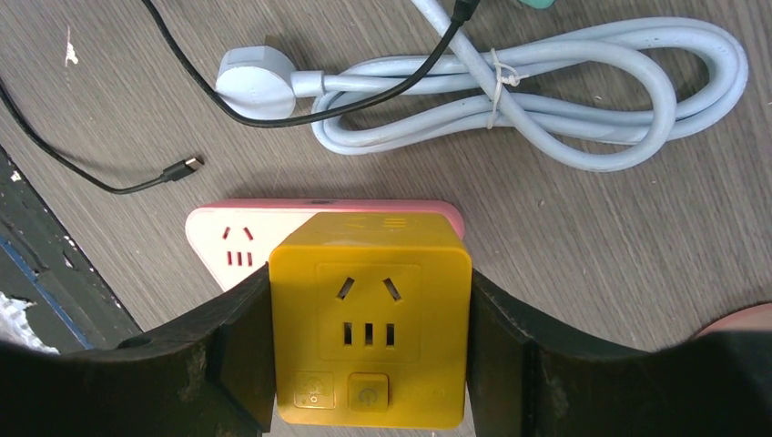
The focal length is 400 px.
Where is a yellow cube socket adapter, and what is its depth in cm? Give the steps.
Location: (370, 269)
Endpoints: (272, 319), (467, 321)
Size in the image = sqrt((467 - 272)^2 + (321 - 319)^2) = 195 px
Physical size: about 5.7 cm
Distance from the camera = focal length * physical size / size in the image = 400 * 5.7 / 195 = 11.7 cm
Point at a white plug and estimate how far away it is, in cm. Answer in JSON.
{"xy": [261, 86], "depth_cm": 17.5}
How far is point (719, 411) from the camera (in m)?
0.038
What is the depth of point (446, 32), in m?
0.149
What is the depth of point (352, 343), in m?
0.115
